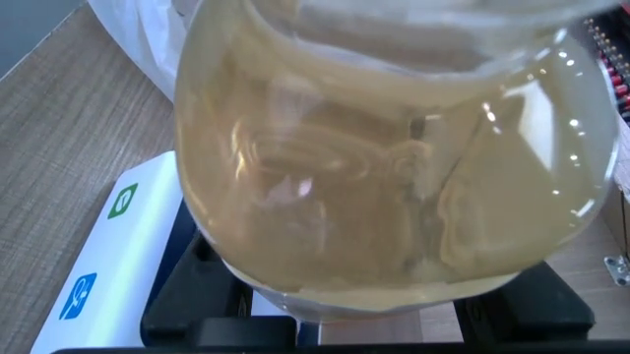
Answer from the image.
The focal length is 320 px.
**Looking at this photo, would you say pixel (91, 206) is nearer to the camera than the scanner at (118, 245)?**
No

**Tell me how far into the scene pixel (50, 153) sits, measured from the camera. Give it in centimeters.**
15.8

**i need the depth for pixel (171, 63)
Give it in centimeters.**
18.6

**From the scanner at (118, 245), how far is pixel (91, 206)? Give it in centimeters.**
4.7

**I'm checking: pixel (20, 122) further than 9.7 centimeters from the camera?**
Yes

